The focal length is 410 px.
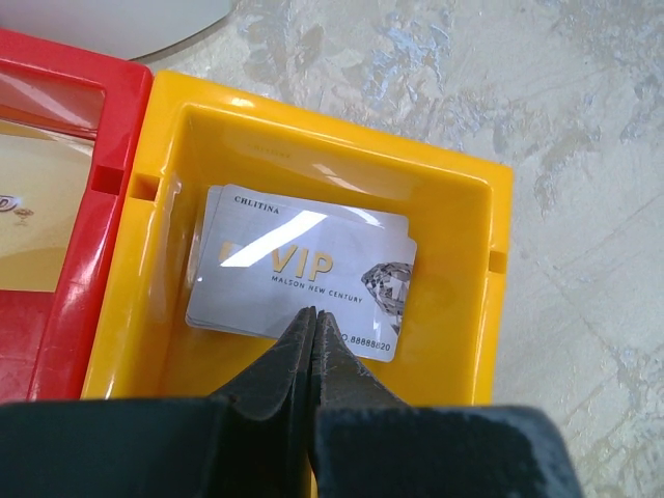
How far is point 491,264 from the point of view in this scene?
13.5 centimetres

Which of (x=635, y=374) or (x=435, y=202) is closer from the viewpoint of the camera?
(x=435, y=202)

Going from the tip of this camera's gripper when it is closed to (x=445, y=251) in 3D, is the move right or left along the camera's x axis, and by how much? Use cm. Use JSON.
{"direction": "right", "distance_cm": 5.0}

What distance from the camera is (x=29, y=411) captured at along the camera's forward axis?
0.107ft

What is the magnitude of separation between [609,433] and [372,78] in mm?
244

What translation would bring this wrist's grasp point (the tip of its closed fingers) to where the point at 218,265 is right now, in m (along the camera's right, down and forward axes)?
(-0.038, -0.020, 0.006)

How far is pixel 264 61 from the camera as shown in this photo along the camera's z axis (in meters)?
0.20

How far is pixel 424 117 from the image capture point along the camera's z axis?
223 mm

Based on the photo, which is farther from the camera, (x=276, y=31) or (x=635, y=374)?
(x=635, y=374)

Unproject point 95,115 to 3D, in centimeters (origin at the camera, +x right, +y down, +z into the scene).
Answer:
(-7.7, -4.3, 12.7)

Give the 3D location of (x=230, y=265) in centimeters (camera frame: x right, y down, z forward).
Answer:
(-4.1, 0.5, 15.6)

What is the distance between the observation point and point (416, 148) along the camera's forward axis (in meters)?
0.13

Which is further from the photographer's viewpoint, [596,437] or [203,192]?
[596,437]

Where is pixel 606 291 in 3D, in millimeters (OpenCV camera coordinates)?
(163, 23, 244)

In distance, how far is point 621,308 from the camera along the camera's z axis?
0.805 ft

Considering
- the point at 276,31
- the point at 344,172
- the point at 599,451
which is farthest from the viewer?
the point at 599,451

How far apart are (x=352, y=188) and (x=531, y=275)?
135mm

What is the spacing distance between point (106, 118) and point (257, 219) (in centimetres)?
6.5

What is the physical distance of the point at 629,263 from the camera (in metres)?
0.25

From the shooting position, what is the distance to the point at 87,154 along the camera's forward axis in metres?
0.15

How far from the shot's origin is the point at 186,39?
194 mm

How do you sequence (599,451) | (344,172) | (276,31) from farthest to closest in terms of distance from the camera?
(599,451)
(276,31)
(344,172)

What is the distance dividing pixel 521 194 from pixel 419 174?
126mm

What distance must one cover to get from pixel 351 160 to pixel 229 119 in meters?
0.04

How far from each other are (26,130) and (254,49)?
0.357 ft

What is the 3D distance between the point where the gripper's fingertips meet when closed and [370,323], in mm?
30

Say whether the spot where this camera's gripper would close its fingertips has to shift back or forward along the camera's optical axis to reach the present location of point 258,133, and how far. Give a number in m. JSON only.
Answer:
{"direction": "back", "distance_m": 0.026}
